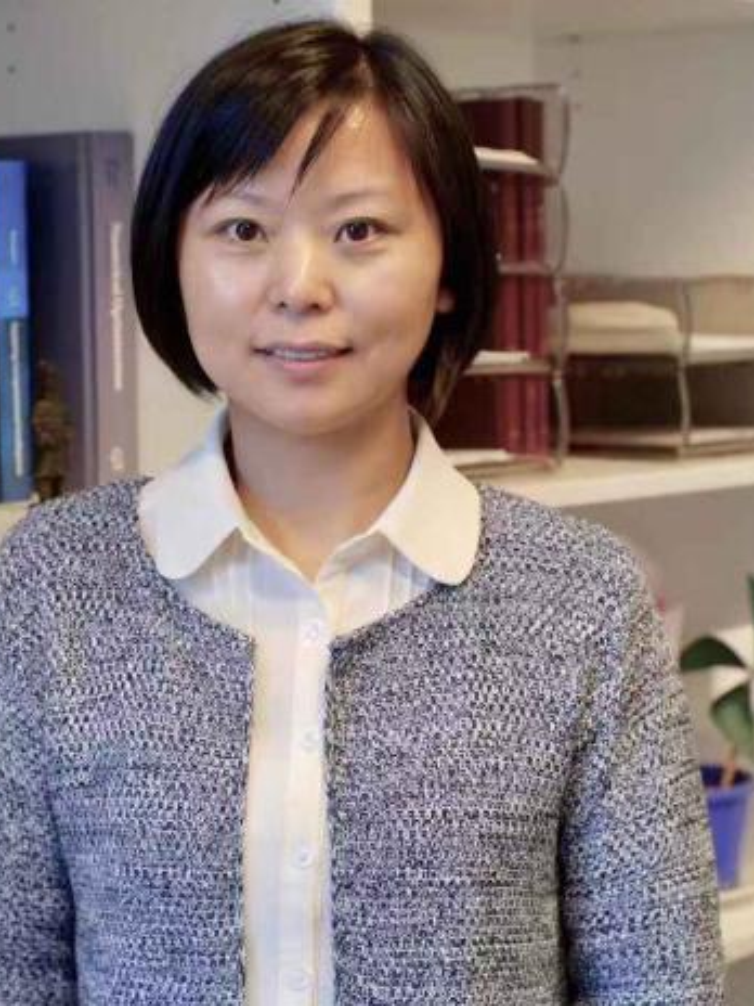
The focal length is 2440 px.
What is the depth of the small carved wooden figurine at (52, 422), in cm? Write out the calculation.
Opposite edges: (50, 362), (53, 498)
Actual size ~ 7.6 cm
Size in the image = sqrt((53 - 50)**2 + (498 - 362)**2) = 136 px
Distance = focal length * actual size / size in the image = 2440 * 7.6 / 136 = 136.4 cm
